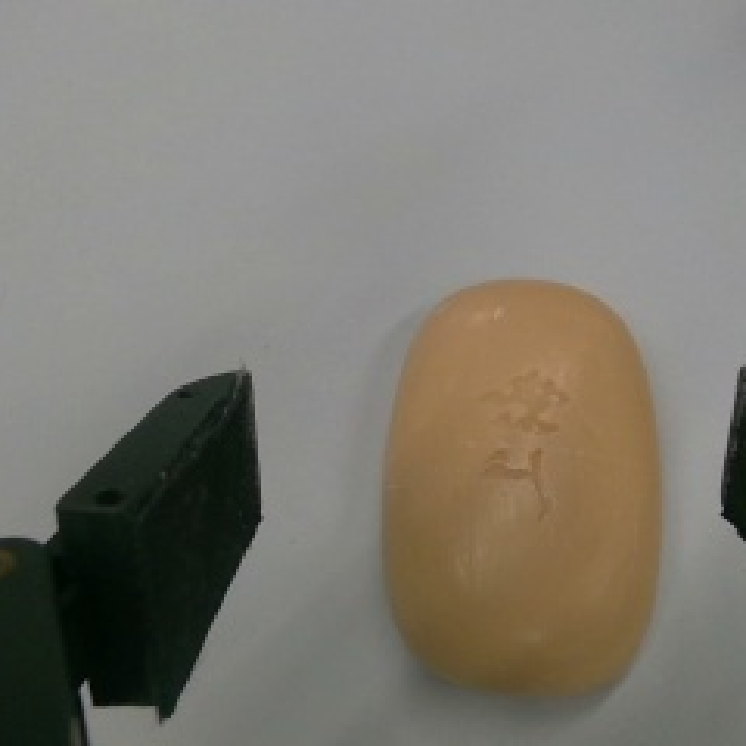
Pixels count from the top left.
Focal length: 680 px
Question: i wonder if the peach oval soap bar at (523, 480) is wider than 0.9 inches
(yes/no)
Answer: yes

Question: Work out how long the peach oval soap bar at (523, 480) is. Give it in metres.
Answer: In the real world, the longest dimension of the peach oval soap bar at (523, 480) is about 0.087 metres.

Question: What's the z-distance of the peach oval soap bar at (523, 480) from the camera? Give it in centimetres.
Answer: The peach oval soap bar at (523, 480) has a depth from the camera of 13.2 centimetres.

